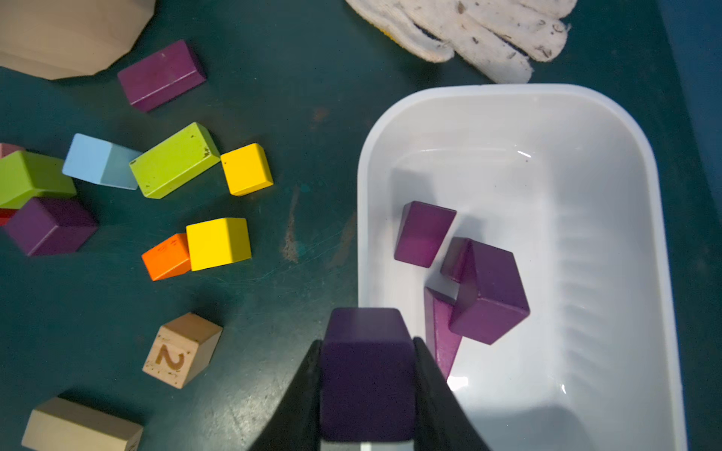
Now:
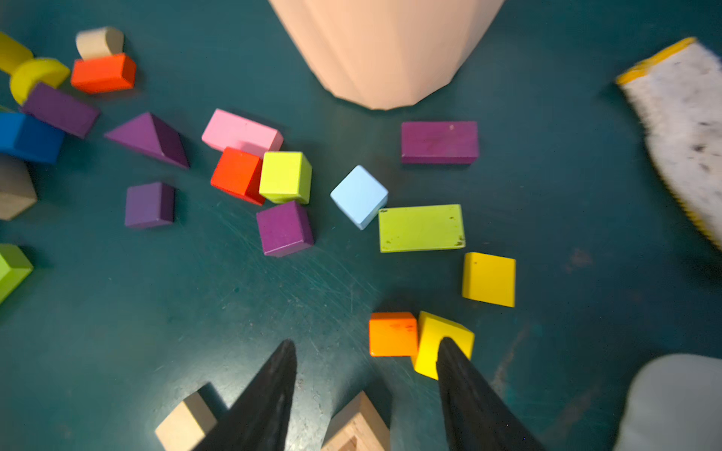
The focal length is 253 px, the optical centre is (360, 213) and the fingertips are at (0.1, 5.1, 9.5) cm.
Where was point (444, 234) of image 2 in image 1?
[191, 153]
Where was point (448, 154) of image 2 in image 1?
[169, 81]
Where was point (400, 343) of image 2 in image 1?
[172, 258]
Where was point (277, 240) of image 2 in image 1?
[34, 239]
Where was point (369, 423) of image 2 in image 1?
[175, 329]
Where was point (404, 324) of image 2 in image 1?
[169, 243]
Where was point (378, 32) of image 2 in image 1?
out of view
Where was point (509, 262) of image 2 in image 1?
[251, 147]
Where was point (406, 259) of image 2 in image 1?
[184, 193]
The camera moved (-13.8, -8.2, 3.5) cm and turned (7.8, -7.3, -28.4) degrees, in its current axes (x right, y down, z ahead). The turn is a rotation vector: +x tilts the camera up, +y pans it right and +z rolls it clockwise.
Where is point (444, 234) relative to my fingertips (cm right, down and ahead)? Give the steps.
Match in image 1: (191, 153)
Lens distortion: small
With the camera's turn undone = (191, 153) rotated by (-7.8, 7.3, 28.4) degrees = (273, 132)
Disparity in x = 273 − 444 = -171 px
Pixels from centre = 273 − 360 = -87 px
Depth = (focal length × move right − pixels from centre × move ahead) ÷ disparity = (253 × (-13.8) − (-87) × 3.5) ÷ (-171) = (-3491.4 − (-304.5)) ÷ (-171) = -3186.9 ÷ (-171) = 18.6 cm
Right of the camera = (x − centre x) × depth ÷ focal length = (444 − 360) × 18.6 ÷ 253 = 6.2 cm
Down from the camera = (y − centre y) × depth ÷ focal length = (234 − 213) × 18.6 ÷ 253 = 1.5 cm
From the fingertips = (right, down, depth) − fingertips = (6.2, 1.5, 18.6) − (0.1, 5.1, 9.5) = (6.1, -3.6, 9.1) cm
Between the fingers? no
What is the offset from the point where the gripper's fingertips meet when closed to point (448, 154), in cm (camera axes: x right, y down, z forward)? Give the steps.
Match in image 1: (169, 81)
Lens distortion: small
With the camera's turn undone = (169, 81) rotated by (-7.8, 7.3, 28.4) degrees = (290, 71)
Disparity in x = 290 − 448 = -158 px
Pixels from centre = 290 − 360 = -70 px
Depth = (focal length × move right − pixels from centre × move ahead) ÷ disparity = (253 × (-13.8) − (-70) × 3.5) ÷ (-158) = (-3491.4 − (-245)) ÷ (-158) = -3246.4 ÷ (-158) = 20.5 cm
Right of the camera ≈ 7.0 cm
Down from the camera ≈ -4.4 cm
From the fingertips = (right, down, depth) − fingertips = (7.0, -4.4, 20.5) − (0.1, 5.1, 9.5) = (6.9, -9.5, 11.0) cm
Between the fingers? no
